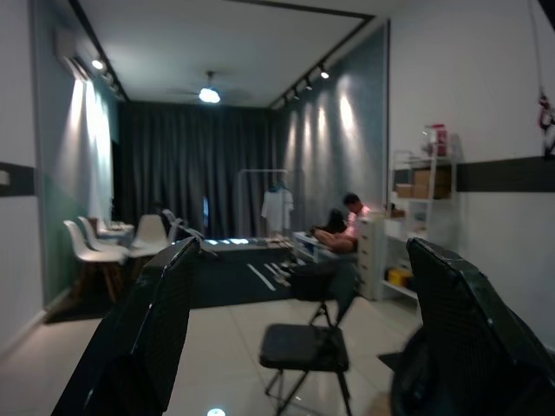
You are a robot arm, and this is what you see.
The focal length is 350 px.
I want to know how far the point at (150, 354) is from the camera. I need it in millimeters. 69 millimeters
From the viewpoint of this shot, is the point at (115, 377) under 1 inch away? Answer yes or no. no
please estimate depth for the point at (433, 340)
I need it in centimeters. 9.2 centimeters
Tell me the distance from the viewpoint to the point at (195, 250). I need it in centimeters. 10.6 centimeters
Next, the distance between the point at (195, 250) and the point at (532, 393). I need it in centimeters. 8.7 centimeters
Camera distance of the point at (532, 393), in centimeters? 6.3 centimeters
